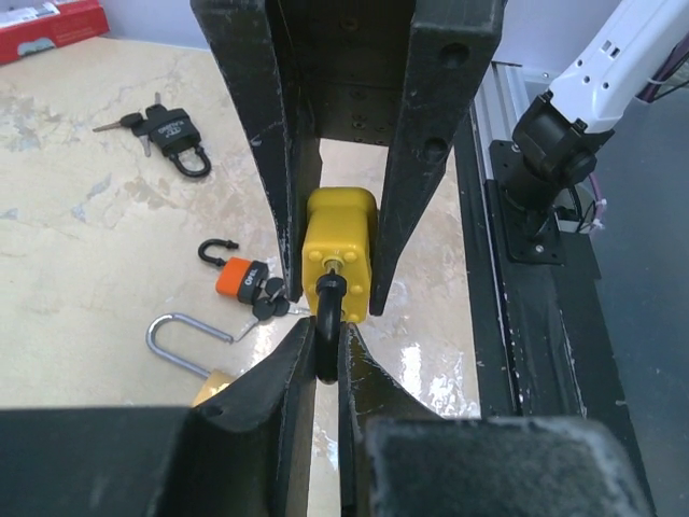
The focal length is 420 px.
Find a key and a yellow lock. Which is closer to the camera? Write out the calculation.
Key: at (130, 121), depth ≈ 54.4 cm
Yellow lock: at (342, 215), depth ≈ 16.2 cm
Comparison: 16.2 < 54.4
Closer to the camera: yellow lock
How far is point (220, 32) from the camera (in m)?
0.114
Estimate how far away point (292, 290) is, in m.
0.180
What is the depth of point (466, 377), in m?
0.426
